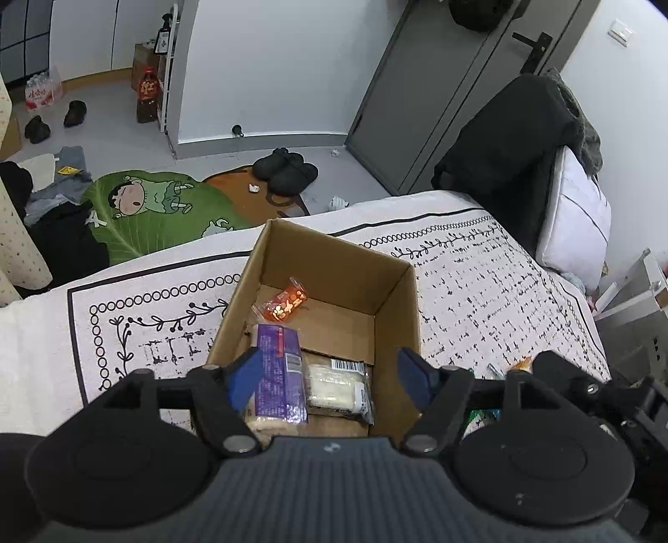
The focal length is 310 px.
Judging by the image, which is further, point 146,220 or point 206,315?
point 146,220

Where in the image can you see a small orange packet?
[284,304]

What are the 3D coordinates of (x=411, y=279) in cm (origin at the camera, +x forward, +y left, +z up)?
(29.8, -7.8, -0.1)

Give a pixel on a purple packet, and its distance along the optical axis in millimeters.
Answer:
(277, 368), 247 millimeters

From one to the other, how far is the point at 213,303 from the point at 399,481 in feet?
0.992

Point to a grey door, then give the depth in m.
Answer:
(439, 84), 1.078 m

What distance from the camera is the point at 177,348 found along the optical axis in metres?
0.274

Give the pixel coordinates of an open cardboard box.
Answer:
[395,301]

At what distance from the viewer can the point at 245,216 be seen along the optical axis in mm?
1039

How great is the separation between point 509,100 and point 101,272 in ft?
2.647

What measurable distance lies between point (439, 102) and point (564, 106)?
2.503ft

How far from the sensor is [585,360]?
447 millimetres

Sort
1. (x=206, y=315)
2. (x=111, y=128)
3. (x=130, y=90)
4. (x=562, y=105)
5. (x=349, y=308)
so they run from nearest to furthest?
1. (x=206, y=315)
2. (x=349, y=308)
3. (x=562, y=105)
4. (x=111, y=128)
5. (x=130, y=90)

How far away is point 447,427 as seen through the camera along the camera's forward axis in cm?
6.5

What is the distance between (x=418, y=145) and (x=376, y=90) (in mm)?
393

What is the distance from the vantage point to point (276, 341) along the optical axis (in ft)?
0.892

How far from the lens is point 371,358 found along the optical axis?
0.328 metres

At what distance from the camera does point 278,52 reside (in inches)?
38.76

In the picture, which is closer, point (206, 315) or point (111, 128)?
point (206, 315)

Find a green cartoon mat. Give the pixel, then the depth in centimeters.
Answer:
(158, 208), 92.8 centimeters

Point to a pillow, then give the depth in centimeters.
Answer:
(575, 221), 53.7 centimeters

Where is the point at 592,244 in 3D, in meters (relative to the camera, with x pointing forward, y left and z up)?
(0.578, -0.662, 0.086)

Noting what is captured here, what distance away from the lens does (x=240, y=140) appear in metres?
1.226
